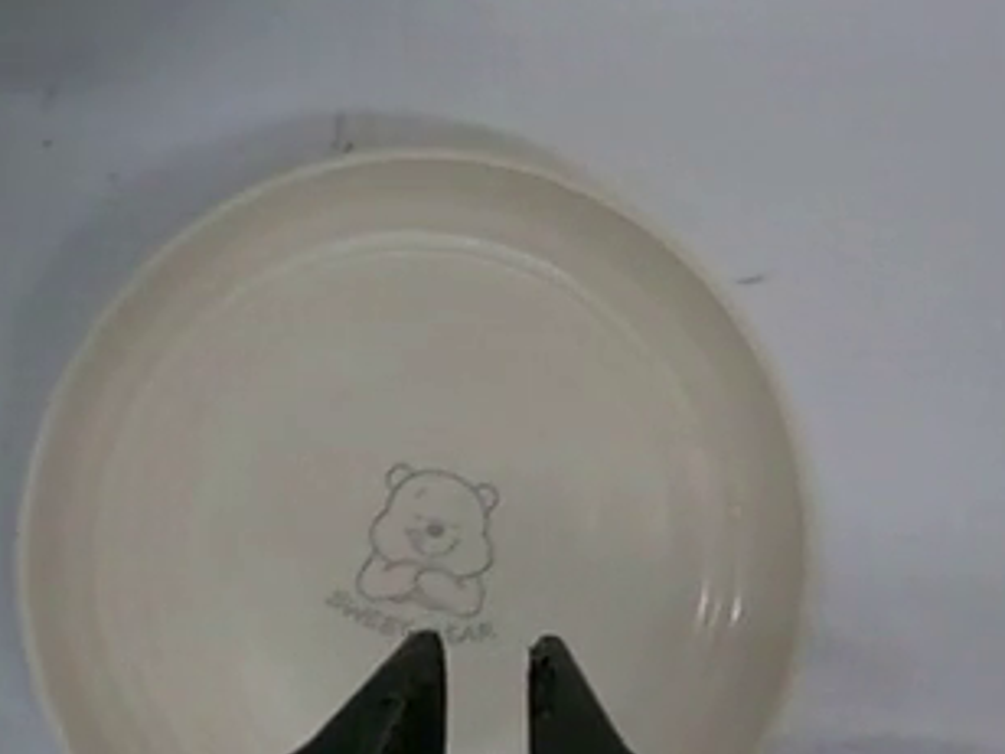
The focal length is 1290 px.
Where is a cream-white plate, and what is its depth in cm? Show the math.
Location: (416, 390)
Edges: (56, 393), (790, 675)
Size in the image = √((790 - 56)² + (675 - 393)²) = 786 px
Physical size ≈ 20.8 cm
Distance = focal length · physical size / size in the image = 1290 · 20.8 / 786 = 34.1 cm
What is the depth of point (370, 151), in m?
0.327
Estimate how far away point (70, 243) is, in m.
0.304
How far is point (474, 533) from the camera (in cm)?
33.5
